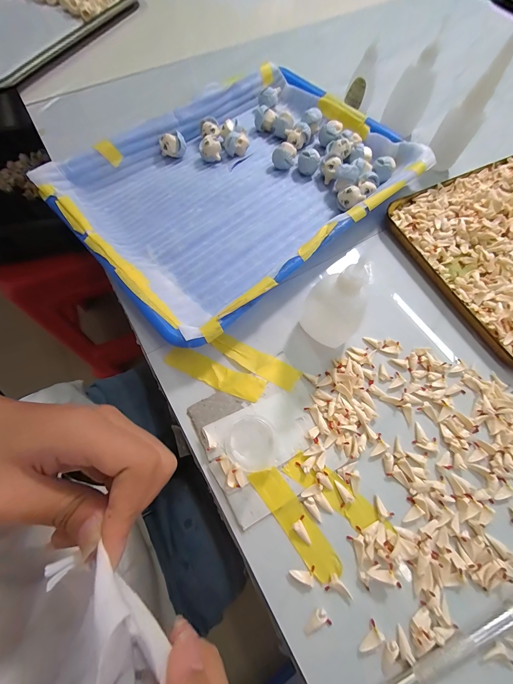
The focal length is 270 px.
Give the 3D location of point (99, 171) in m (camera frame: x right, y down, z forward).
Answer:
(-0.164, -0.179, 0.282)

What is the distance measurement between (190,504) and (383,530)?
0.761 feet

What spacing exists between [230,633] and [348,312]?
3.196 feet

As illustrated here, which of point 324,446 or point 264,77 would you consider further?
point 264,77

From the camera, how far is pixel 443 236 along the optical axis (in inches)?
10.31

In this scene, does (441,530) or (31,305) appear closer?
(441,530)

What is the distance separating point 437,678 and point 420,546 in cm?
6.3

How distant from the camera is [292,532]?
0.595ft

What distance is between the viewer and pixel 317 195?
0.965 ft

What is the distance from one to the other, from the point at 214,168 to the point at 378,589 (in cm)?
39.8

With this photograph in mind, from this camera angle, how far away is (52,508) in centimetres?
12.3

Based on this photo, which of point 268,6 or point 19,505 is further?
point 268,6

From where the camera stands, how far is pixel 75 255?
0.578m

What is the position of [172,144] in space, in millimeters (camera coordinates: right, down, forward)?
(-94, -220, 300)

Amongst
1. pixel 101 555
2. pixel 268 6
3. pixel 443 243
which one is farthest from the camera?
pixel 268 6

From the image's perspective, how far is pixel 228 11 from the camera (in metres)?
0.493

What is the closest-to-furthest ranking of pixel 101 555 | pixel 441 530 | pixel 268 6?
1. pixel 101 555
2. pixel 441 530
3. pixel 268 6

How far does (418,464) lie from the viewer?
0.644ft

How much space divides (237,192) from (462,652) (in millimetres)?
390

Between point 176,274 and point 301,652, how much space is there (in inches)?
11.17

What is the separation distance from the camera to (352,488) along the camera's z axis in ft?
0.625

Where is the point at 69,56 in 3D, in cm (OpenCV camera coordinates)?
(-26.9, -41.2, 38.8)

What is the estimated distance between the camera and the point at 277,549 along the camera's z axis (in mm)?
178
